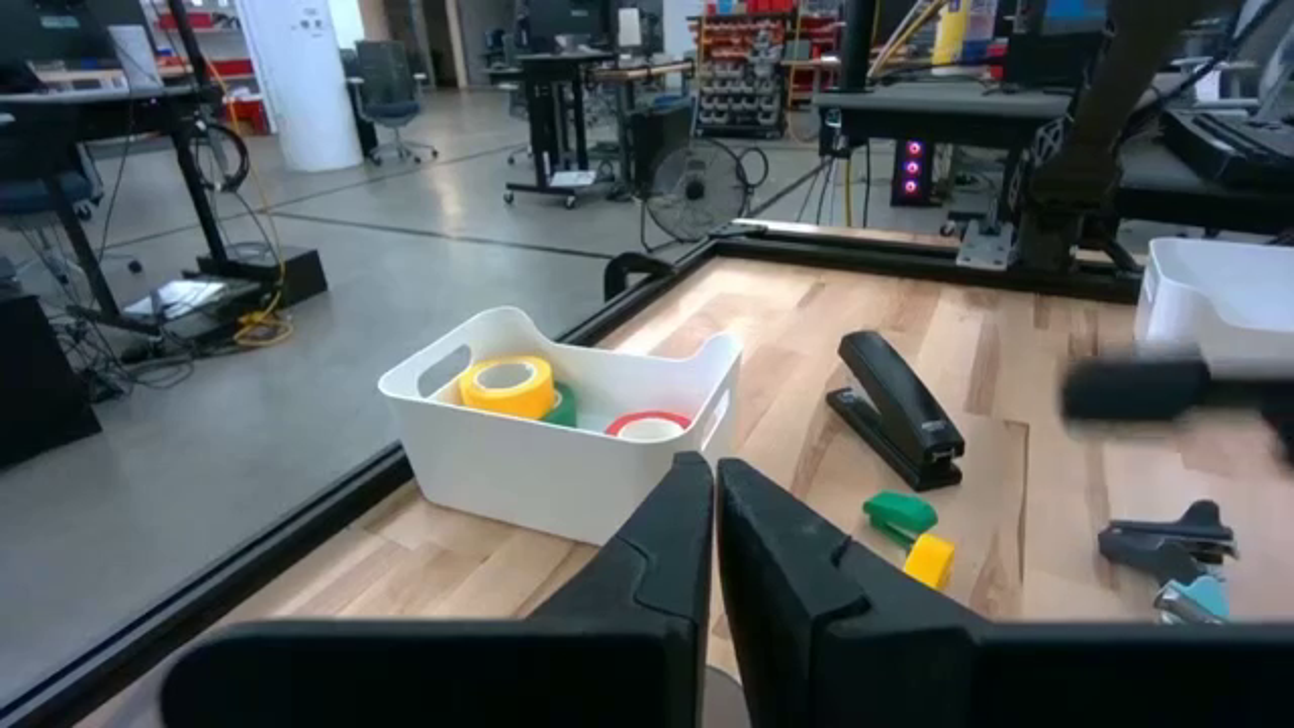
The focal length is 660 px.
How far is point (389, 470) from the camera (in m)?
0.420
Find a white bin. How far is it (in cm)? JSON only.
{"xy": [555, 478], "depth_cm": 35.0}
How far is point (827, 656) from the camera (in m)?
0.058
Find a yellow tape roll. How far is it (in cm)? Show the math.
Position in the image: (506, 385)
Endpoints: (459, 388), (552, 388)
Size in pixels = 552 - 459 = 93 px
Actual size ≈ 6.2 cm
Depth = focal length × actual size / size in pixels = 660 × 6.2 / 93 = 44.0 cm
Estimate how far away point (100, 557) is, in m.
1.595
